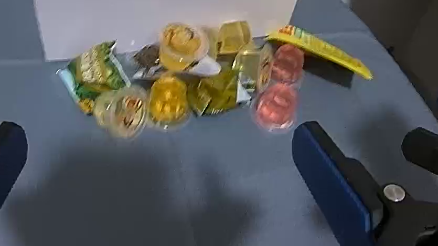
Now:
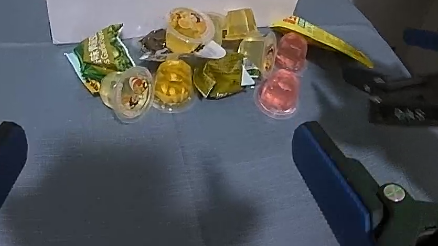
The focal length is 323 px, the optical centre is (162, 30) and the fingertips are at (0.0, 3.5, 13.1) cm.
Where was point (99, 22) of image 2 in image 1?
[93, 40]
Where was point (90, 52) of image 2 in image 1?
[83, 71]
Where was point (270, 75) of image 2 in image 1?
[266, 88]
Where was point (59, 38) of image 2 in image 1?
[51, 55]
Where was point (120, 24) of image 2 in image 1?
[113, 41]
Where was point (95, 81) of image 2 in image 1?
[89, 99]
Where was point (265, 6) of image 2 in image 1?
[261, 17]
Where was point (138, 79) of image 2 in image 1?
[132, 98]
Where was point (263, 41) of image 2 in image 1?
[259, 55]
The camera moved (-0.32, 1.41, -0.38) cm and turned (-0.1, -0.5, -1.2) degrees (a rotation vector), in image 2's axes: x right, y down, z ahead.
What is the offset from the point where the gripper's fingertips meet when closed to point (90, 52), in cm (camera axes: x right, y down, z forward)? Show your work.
In image 1: (83, 71)
Lens distortion: small
With the camera's turn undone = (83, 71) rotated by (0.1, 0.5, 1.2) degrees = (85, 69)
Parallax in y = 69 - 52 = 17 px
Pixels from centre = 69 - 30 = 39 px
Depth = (focal length · move down - pixels from centre · move ahead) / parallax = (323 · 1.41 - 39 · (-0.38)) / 17 = (455.43 - (-14.82)) / 17 = 470.25 / 17 = 27.7 cm
Right of the camera = (x - centre x) · depth / focal length = (90 - 162) · 27.7 / 323 = -6.2 cm
Down from the camera = (y - centre y) · depth / focal length = (52 - 30) · 27.7 / 323 = 1.9 cm
From the fingertips = (right, down, depth) - fingertips = (-6.2, 1.9, 27.7) - (0.0, 3.5, 13.1) = (-6.2, -1.6, 14.6) cm
If I closed now, would that point be between the fingertips? no
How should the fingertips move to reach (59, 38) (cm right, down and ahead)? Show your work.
In image 1: (51, 55)
Lens distortion: too large to triangulate
Depth by eye ≈ 32.1 cm
Right of the camera ≈ -10.6 cm
Down from the camera ≈ 0.8 cm
From the fingertips = (right, down, depth) - fingertips = (-10.6, 0.8, 32.1) - (0.0, 3.5, 13.1) = (-10.6, -2.7, 19.0) cm
If I closed now, would that point be between the fingertips? no
